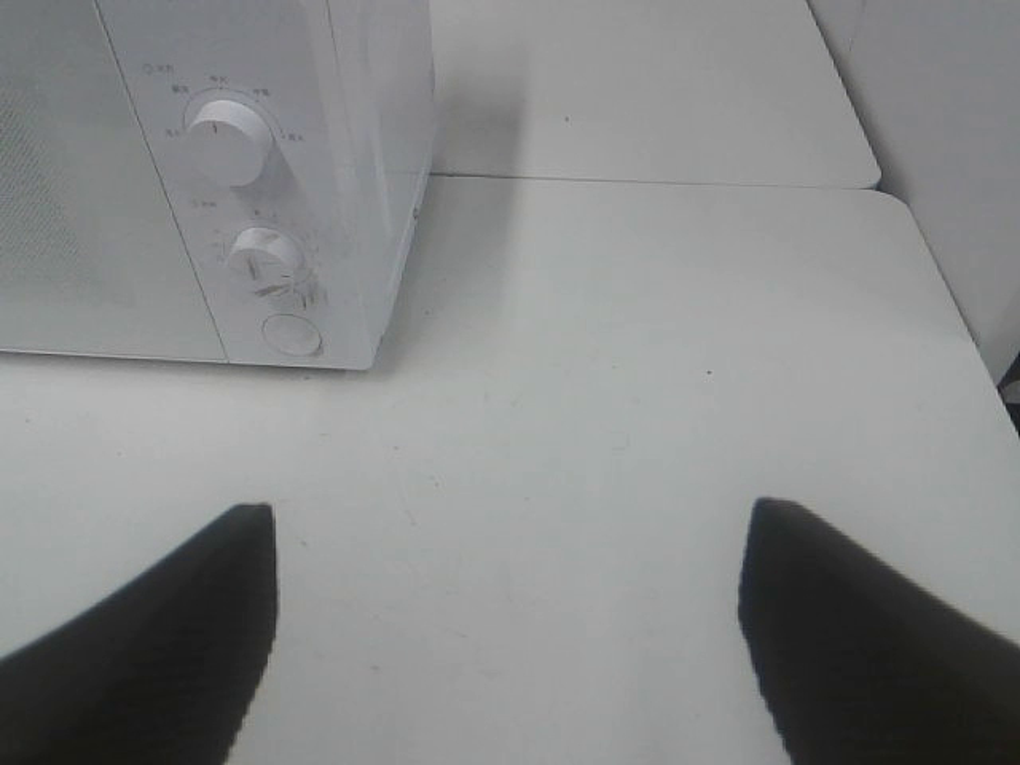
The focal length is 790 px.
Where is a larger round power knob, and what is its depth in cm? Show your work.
Location: (231, 142)
Edge pixels: (206, 173), (254, 110)
Size in the image = sqrt((254 - 206)^2 + (173 - 110)^2) = 79 px
Physical size ≈ 3.9 cm
Depth = focal length * physical size / size in the image = 790 * 3.9 / 79 = 39.0 cm
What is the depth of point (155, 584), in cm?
9.1
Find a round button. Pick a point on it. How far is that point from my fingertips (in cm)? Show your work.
Where the fingertips would meet: at (511, 557), depth ≈ 12.0 cm
Round button: at (289, 333), depth ≈ 48.5 cm
Forward = object depth - fingertip depth = 48.5 - 12.0 = 36.5 cm
Right of the fingertips ≈ -13.4 cm
Down from the fingertips ≈ -4.2 cm
Total distance = sqrt(forward^2 + right^2 + down^2) = sqrt(36.5^2 + (-13.4)^2 + (-4.2)^2) = 39.1 cm
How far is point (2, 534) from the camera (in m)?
0.44
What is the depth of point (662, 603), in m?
0.41
